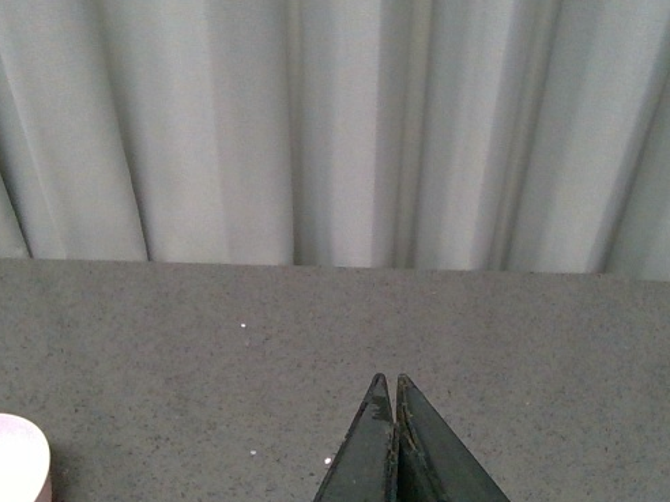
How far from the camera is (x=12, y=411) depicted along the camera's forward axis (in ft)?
1.480

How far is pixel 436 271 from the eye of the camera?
649 millimetres

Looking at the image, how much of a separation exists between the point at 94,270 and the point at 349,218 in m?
0.306

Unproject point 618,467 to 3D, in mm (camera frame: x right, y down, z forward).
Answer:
(218, 167, 410)

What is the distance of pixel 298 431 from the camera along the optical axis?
43.5cm

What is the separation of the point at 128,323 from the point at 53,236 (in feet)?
0.588

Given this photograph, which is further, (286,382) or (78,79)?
(78,79)

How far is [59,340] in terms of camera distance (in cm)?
53.0

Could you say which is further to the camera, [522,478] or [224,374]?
[224,374]

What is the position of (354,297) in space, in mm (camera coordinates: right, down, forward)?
(22, 51, 600)

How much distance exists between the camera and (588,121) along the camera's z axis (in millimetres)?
574

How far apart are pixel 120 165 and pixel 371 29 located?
0.988ft

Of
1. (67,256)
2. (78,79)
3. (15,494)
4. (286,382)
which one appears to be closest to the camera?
(15,494)

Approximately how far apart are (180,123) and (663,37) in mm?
476

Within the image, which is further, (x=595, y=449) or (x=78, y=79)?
(x=78, y=79)

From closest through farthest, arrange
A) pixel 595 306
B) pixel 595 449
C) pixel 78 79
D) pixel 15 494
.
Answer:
pixel 15 494
pixel 595 449
pixel 78 79
pixel 595 306

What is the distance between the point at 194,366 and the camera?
50.0 cm

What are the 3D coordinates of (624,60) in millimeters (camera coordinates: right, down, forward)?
(283, -186, 532)

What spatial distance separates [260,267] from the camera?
0.648 metres

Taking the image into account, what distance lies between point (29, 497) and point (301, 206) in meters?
0.387

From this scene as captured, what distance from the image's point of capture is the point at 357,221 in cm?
62.4

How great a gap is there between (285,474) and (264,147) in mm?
327

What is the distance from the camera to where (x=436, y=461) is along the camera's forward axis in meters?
0.075
